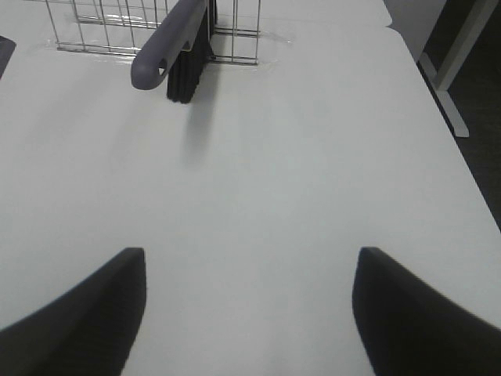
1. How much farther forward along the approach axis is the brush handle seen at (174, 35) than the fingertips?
31.5 cm
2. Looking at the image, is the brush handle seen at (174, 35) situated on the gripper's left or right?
Left
